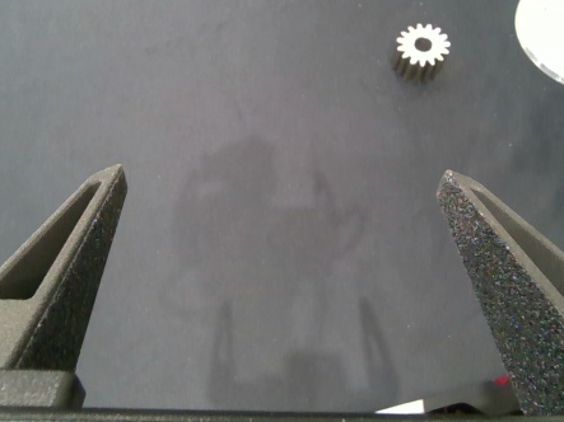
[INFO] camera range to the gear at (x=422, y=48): 13.8 in
